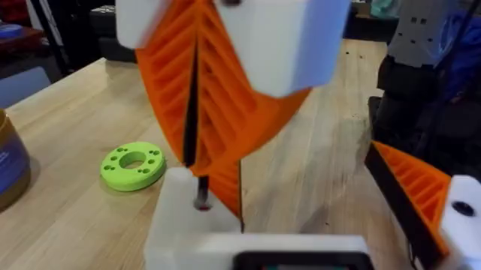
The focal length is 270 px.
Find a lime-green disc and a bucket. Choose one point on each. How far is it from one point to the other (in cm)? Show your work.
Lime-green disc: pixel (128, 179), depth ≈ 36.7 cm
Bucket: pixel (13, 156), depth ≈ 34.7 cm
Gap in the image plane ≈ 14.1 cm
Depth gap = 36.7 - 34.7 = 2.0 cm
Total distance = sqrt(gap in the image plane^2 + depth gap^2) = sqrt(14.1^2 + 2.0^2) = 14.2 cm
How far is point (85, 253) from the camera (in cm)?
30.4
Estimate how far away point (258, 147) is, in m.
0.117
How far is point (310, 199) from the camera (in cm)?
36.3
